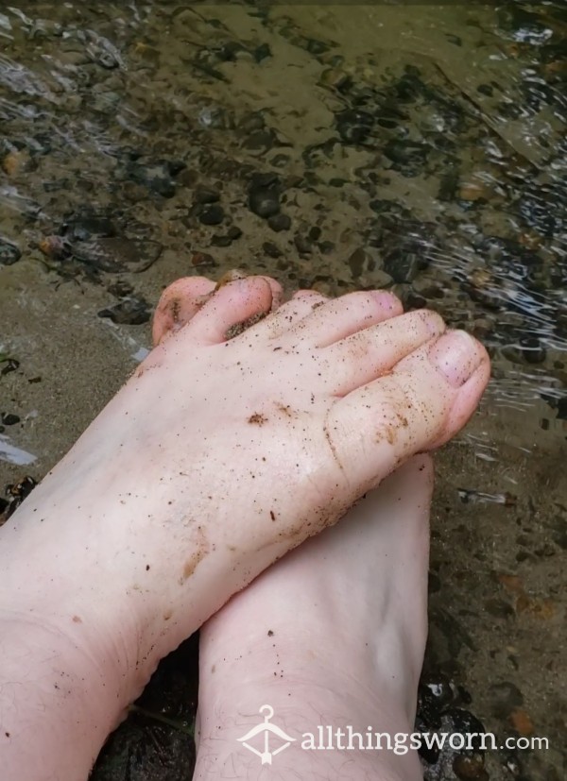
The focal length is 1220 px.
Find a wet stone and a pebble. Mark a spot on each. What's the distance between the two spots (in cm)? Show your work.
Wet stone: pixel (117, 254), depth ≈ 66.9 cm
Pebble: pixel (128, 312), depth ≈ 64.8 cm
Gap in the image plane ≈ 3.4 cm
Depth gap = 66.9 − 64.8 = 2.1 cm
Total distance = √(gap in the image plane² + depth gap²) = √(3.4² + 2.1²) = 4.0 cm
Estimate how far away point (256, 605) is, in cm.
52.3
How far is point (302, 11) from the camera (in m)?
0.804
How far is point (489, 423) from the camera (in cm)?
62.0
